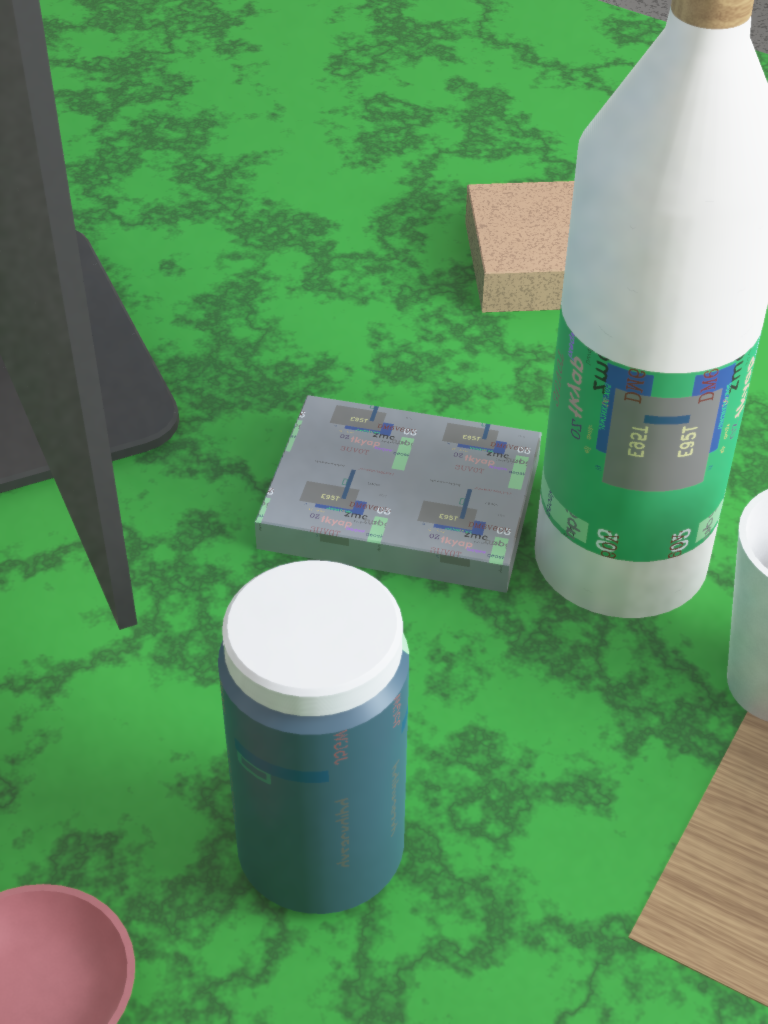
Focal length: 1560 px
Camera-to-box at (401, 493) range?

About 79.3 centimetres

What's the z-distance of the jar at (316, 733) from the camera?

About 55.4 centimetres

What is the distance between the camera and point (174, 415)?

About 85.2 centimetres

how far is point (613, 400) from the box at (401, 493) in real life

About 15.6 centimetres

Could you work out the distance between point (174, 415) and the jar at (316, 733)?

About 33.9 centimetres

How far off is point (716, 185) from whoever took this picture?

About 59.5 centimetres

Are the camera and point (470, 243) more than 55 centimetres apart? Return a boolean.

True

